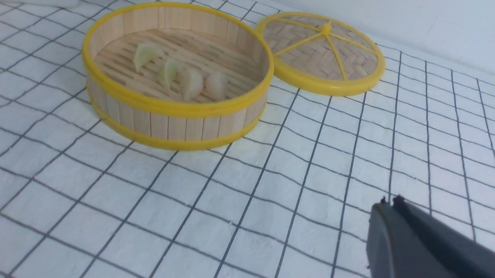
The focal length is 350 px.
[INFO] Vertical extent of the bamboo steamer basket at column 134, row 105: 0.07m
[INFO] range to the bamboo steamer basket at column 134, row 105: 0.37m
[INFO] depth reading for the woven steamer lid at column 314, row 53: 0.57m
